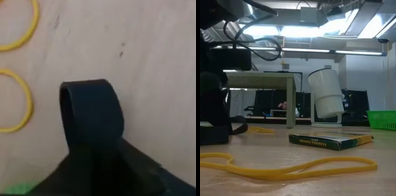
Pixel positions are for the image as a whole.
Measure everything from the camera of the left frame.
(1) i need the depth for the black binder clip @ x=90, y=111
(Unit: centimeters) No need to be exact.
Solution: 10 cm
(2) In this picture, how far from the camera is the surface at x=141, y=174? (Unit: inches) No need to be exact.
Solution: 3 in
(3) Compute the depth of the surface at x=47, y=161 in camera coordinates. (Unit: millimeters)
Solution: 108 mm
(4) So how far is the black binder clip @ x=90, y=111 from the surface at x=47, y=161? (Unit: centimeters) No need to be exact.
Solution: 3 cm
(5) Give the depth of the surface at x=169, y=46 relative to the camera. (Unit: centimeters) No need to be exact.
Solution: 11 cm
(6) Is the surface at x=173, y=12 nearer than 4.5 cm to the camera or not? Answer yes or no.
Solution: no
